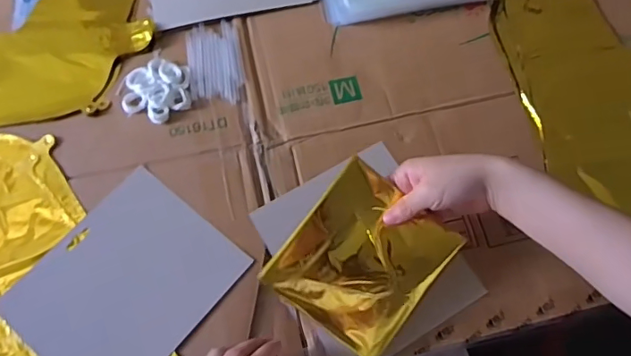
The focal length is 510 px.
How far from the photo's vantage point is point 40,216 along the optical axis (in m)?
0.535

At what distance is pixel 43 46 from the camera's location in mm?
622

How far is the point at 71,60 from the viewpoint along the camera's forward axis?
610 millimetres

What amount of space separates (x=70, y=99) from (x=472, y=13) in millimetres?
491

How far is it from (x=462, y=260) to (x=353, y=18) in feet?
1.036

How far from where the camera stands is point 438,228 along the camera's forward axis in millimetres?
478

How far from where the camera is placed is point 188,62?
0.600 meters

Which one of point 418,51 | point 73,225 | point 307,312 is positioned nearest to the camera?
point 307,312

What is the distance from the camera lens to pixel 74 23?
2.072ft

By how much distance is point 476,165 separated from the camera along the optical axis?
0.439 metres

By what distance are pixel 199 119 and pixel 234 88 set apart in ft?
0.178

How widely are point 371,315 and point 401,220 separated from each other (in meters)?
0.092

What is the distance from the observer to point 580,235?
0.417m

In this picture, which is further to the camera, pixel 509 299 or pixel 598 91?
pixel 598 91

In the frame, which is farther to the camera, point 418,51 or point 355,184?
point 418,51

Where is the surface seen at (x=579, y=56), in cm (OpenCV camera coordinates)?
(31.8, -14.5, 60.0)

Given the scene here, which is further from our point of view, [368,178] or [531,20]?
[531,20]

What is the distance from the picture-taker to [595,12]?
2.070ft

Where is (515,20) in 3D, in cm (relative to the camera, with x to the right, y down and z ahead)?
(25.1, -19.7, 62.7)

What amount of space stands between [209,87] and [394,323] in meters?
0.331

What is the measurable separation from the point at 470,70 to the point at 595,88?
0.145m

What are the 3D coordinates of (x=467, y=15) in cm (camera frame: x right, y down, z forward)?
(19.1, -20.2, 62.8)

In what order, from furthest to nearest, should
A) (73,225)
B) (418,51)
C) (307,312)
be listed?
(418,51) > (73,225) > (307,312)
